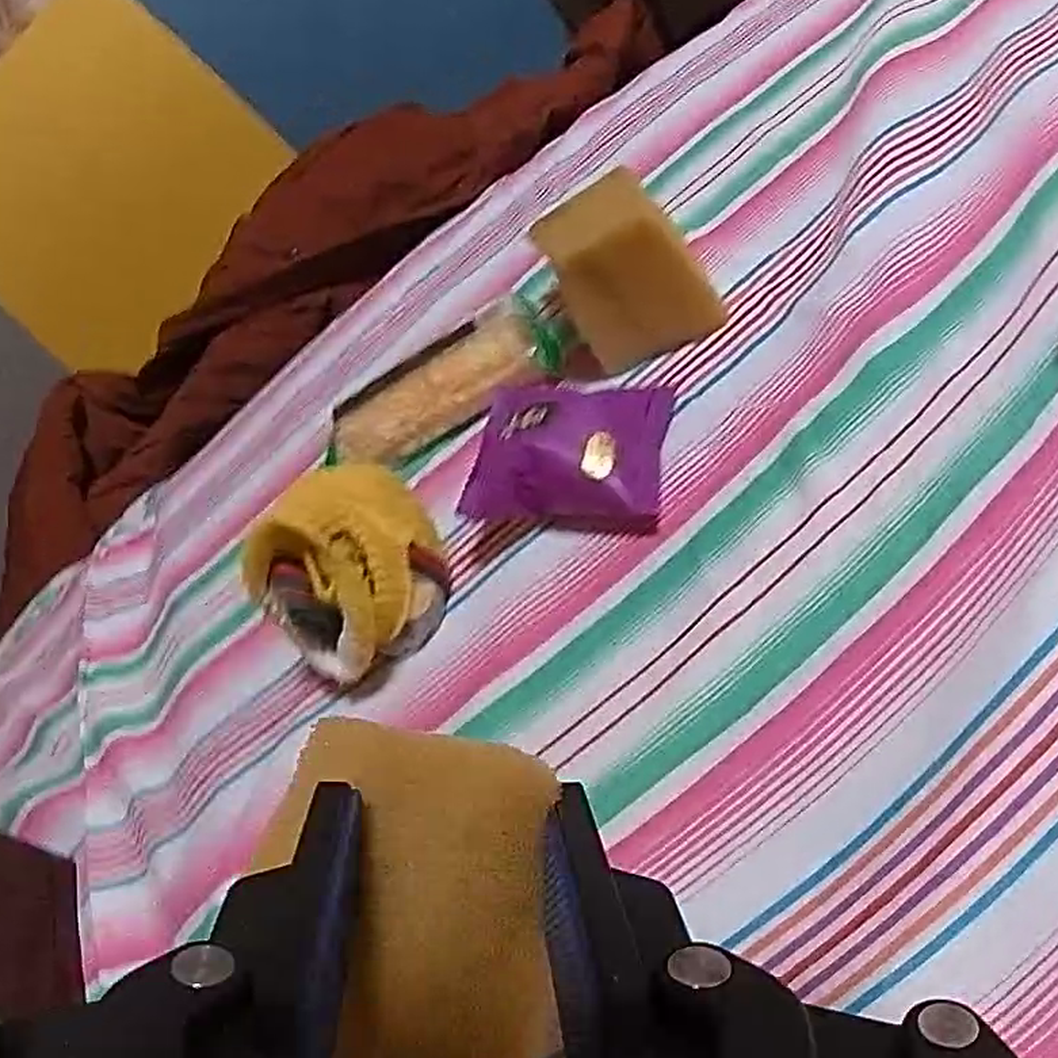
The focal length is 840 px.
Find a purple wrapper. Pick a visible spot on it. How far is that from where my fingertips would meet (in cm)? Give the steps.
Where the fingertips would meet: pixel (451, 815), depth ~ 12.9 cm
Purple wrapper: pixel (565, 454), depth ~ 25.3 cm
Forward = object depth - fingertip depth = 25.3 - 12.9 = 12.4 cm
Right of the fingertips ~ 3.6 cm
Down from the fingertips ~ -7.7 cm
Distance = sqrt(forward**2 + right**2 + down**2) = sqrt(12.4**2 + 3.6**2 + (-7.7)**2) = 15.0 cm
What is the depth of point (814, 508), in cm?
21.3
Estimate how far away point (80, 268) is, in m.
0.86
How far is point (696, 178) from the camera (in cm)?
33.1
